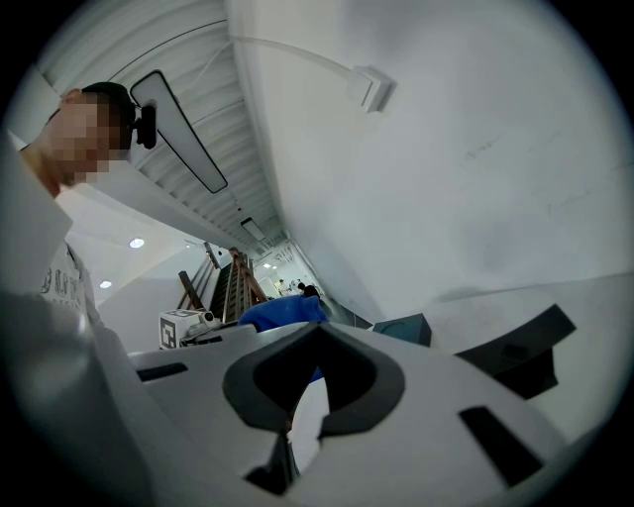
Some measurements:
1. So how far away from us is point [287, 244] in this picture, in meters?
3.941 meters.
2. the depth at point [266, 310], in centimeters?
19.1 centimeters.
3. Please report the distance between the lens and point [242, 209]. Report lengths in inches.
94.4 inches.
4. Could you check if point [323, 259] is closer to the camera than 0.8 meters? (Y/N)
N.
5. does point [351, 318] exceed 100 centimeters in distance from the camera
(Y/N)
Y.
